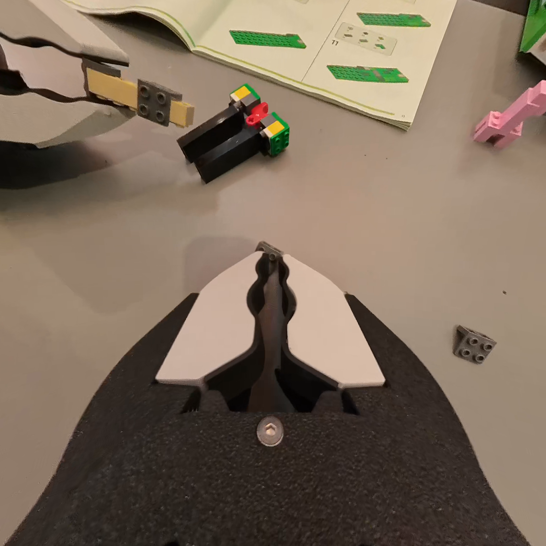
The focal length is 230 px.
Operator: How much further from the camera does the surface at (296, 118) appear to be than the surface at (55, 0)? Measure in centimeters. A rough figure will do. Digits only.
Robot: 8
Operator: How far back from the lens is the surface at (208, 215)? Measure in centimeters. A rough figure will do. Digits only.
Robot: 16
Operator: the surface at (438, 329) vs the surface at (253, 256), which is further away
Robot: surface at (438, 329)
